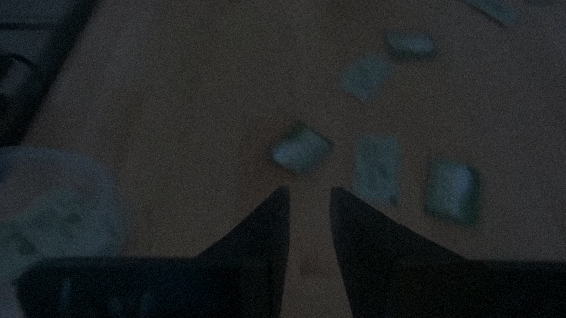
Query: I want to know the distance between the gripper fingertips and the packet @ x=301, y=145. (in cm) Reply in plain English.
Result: The gap between the jaw tips and the packet @ x=301, y=145 is about 13.1 cm.
